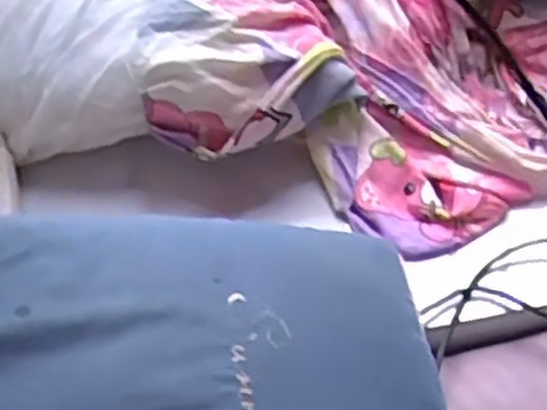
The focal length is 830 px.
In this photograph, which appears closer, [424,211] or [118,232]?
[118,232]

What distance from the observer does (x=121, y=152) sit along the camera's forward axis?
0.741m

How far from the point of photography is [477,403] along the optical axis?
23.57 inches

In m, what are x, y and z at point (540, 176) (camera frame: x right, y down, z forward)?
(0.216, -0.023, 0.650)

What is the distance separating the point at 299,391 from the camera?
0.425m

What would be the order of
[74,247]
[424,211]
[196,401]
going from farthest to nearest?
[424,211] > [74,247] > [196,401]

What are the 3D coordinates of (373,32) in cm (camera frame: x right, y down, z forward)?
(8.6, -14.8, 70.0)

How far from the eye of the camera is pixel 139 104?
695 millimetres

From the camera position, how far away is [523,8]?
0.709 metres

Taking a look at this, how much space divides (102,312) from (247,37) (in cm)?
30.8

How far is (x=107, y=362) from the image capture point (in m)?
0.423

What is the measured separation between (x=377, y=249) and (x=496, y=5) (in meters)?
0.308

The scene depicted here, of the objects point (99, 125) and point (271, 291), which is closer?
point (271, 291)

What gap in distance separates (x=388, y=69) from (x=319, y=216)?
0.138m

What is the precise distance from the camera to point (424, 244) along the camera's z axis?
2.129 feet

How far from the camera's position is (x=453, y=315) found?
2.005 ft

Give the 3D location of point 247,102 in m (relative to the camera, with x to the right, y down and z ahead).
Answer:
(-0.020, -0.083, 0.670)

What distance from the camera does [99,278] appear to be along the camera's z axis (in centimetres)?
44.9

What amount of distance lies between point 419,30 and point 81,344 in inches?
15.94

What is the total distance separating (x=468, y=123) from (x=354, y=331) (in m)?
0.278

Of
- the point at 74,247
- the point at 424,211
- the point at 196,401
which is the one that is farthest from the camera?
the point at 424,211

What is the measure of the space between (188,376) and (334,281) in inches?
4.23

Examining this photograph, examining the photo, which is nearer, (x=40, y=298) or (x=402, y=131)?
(x=40, y=298)
